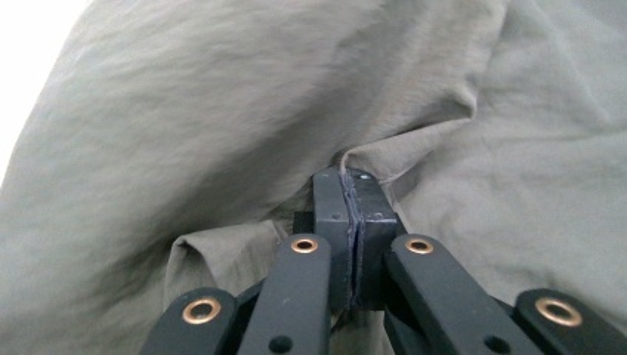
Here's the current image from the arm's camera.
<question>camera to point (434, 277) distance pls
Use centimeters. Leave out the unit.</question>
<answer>6.5</answer>
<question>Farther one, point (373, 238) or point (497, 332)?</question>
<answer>point (373, 238)</answer>
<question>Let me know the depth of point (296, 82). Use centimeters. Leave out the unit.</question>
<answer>12.0</answer>
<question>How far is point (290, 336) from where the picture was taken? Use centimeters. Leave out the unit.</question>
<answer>5.0</answer>
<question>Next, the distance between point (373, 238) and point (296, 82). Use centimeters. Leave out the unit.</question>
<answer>6.7</answer>
